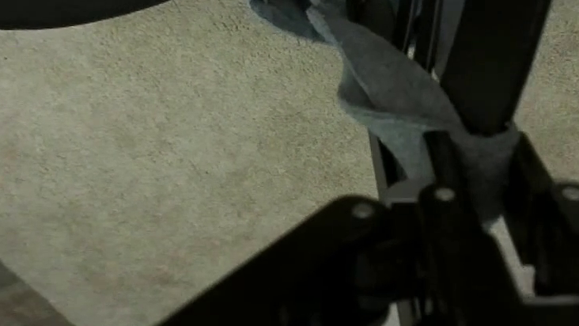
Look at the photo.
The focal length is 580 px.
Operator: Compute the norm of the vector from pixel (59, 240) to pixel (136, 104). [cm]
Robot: 54.6 centimeters
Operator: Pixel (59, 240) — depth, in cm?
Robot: 164.9 centimeters
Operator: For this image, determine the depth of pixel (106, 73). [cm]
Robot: 127.0 centimeters
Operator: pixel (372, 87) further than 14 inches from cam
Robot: no
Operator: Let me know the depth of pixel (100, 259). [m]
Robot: 1.669 meters
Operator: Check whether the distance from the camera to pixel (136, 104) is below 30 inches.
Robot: no
